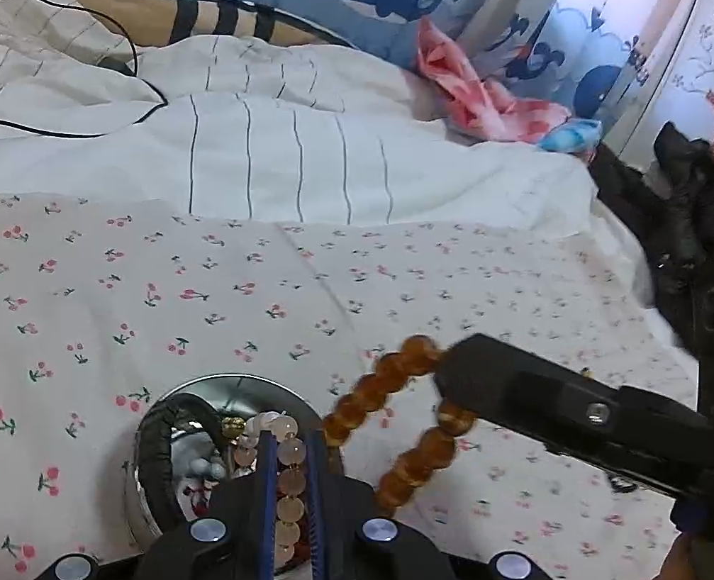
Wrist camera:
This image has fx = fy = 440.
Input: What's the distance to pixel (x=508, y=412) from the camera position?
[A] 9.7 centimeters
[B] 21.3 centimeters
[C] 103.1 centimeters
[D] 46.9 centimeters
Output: [A] 9.7 centimeters
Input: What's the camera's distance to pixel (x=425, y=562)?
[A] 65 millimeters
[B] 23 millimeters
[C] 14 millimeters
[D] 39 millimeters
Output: [A] 65 millimeters
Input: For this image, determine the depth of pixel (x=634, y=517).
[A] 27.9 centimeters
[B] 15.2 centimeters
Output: [A] 27.9 centimeters
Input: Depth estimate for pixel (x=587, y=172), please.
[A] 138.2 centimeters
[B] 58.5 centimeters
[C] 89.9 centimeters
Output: [C] 89.9 centimeters
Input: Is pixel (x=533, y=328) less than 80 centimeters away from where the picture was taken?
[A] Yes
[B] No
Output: [A] Yes
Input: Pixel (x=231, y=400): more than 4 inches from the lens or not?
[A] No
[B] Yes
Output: [B] Yes
